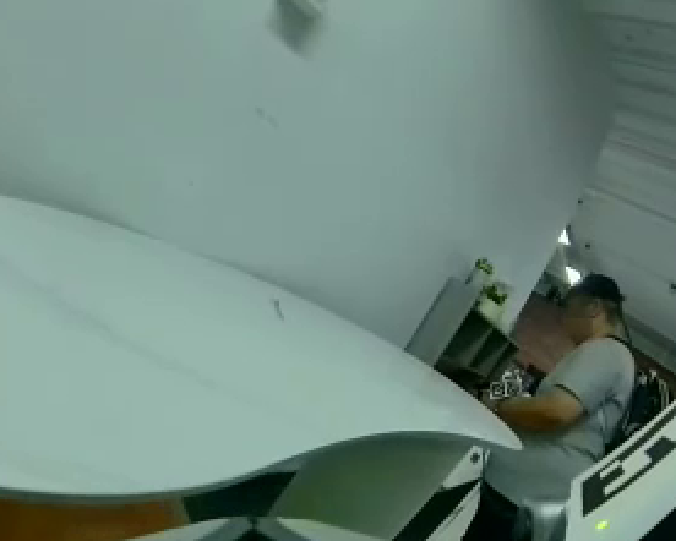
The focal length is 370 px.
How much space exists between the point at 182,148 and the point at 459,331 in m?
1.18

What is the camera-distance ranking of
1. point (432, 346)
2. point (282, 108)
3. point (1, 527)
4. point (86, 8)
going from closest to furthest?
1. point (1, 527)
2. point (86, 8)
3. point (282, 108)
4. point (432, 346)

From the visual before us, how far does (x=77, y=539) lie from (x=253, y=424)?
0.765ft

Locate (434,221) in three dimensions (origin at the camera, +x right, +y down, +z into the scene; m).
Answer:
(0.308, -0.157, 1.213)

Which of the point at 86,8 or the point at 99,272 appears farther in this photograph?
the point at 86,8

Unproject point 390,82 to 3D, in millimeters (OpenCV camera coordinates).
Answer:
(139, -458, 898)

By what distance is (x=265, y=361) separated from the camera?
37.3 cm

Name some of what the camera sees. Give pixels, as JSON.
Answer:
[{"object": "person", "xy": [574, 383]}]

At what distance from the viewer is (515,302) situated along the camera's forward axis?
1958mm

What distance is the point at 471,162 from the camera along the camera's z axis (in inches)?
48.31

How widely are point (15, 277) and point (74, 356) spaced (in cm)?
11.5

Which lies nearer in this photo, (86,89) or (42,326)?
(42,326)

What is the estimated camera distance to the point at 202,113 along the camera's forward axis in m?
0.64

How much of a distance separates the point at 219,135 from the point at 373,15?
46.1cm

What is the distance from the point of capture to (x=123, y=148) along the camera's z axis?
565 millimetres

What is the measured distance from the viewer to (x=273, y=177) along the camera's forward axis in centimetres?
78.6

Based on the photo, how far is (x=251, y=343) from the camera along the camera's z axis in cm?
39.8

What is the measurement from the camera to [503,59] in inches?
45.35
